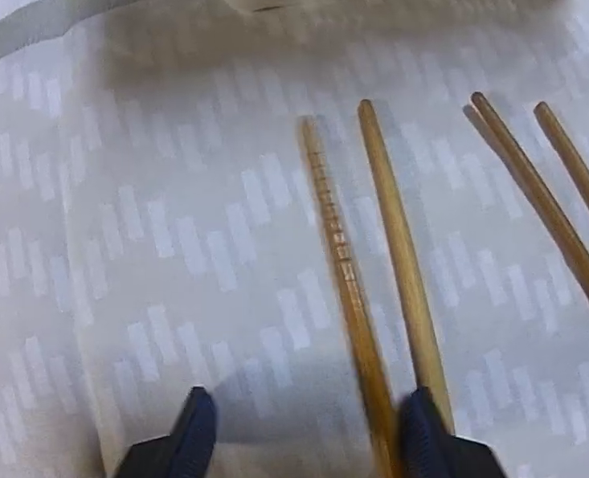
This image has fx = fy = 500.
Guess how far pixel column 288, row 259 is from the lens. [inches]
5.2 in
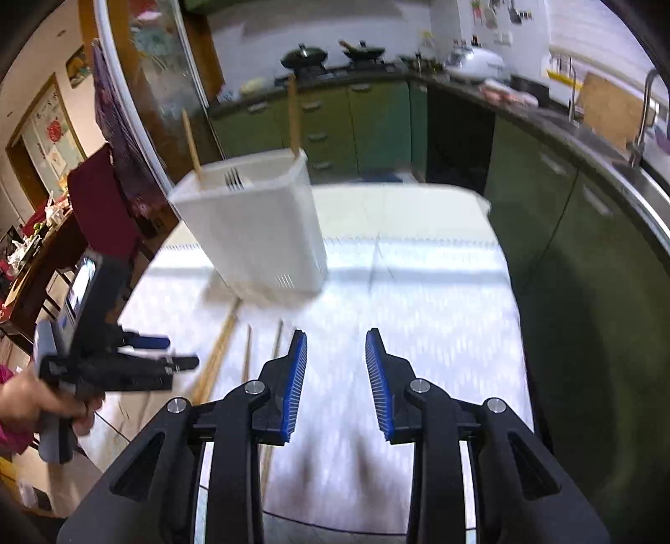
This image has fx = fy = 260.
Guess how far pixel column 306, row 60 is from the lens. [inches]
47.7 in
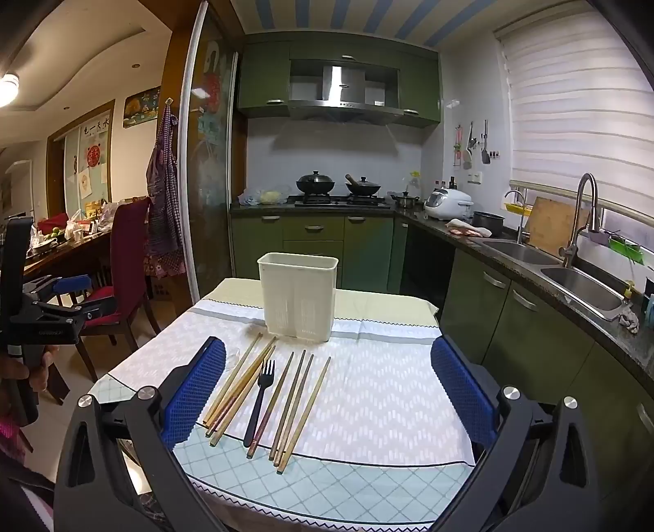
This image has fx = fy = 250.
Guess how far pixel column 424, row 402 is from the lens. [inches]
13.1 in
